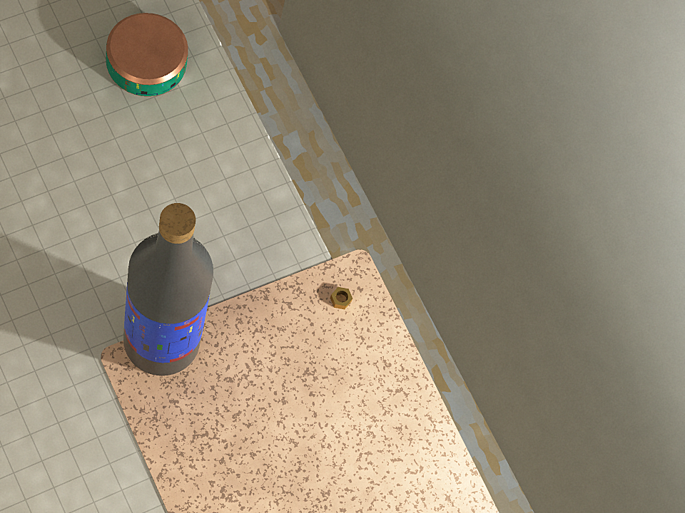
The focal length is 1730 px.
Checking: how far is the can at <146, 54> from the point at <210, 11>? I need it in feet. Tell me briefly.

Roughly 3ft.

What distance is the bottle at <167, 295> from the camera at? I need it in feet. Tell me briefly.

Close to 5ft.

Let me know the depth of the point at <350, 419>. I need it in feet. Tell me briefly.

It's roughly 6ft from the lens.

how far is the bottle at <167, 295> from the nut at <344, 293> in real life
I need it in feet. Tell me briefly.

Best guess: 1ft.

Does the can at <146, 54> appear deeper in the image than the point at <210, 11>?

No.

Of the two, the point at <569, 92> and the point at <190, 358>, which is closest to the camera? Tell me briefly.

I'd say the point at <190, 358>.

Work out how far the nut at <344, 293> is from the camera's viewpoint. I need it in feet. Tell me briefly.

That's 6ft.

